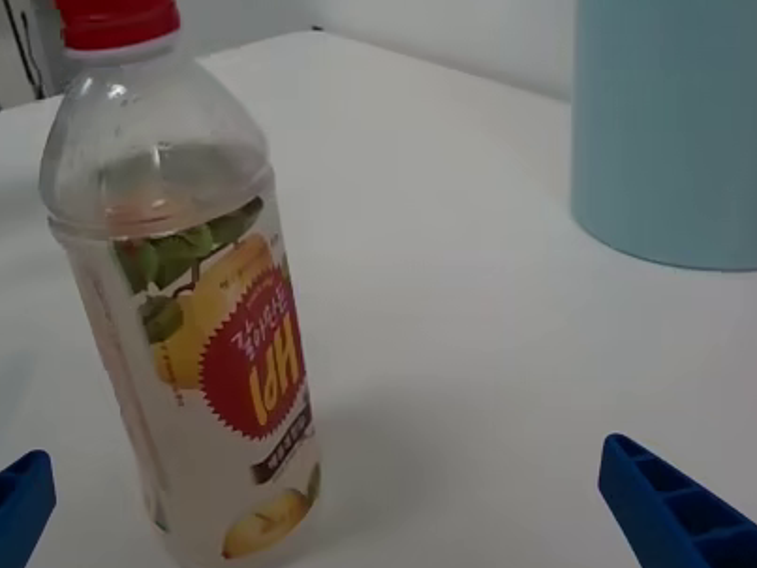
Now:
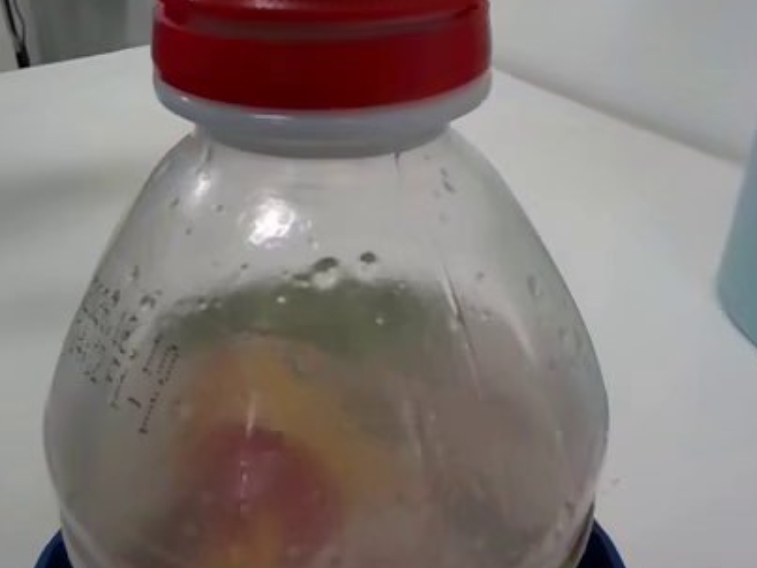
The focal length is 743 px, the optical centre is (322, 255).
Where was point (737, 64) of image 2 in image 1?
hidden
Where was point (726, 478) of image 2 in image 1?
[543, 320]
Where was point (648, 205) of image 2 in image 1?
[534, 154]
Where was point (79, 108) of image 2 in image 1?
hidden
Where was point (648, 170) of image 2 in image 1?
[542, 128]
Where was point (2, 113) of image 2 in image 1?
[25, 137]
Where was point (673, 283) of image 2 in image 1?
[539, 205]
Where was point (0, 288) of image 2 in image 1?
[32, 255]
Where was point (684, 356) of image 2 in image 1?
[534, 250]
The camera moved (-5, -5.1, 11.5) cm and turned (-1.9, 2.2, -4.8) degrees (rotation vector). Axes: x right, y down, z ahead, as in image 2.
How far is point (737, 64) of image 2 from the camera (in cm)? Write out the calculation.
Same point in image 1: hidden, so can't triangulate
Depth ≈ 47.5 cm
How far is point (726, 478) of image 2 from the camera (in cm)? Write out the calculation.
Same point in image 1: (543, 320)
Lens distortion: small
Corrected for the turn = (543, 320) rotated by (1.9, -2.2, 4.8) degrees = (507, 312)
Shift in x = 507 − 726 = -219 px
Pixels from centre = 507 − 322 = 185 px
Depth = (focal length × move right − pixels from centre × move ahead) ÷ shift = (743 × (-5) − 185 × 11.5) ÷ (-219) = (-3715 − 2127.5) ÷ (-219) = -5842.5 ÷ (-219) = 26.7 cm
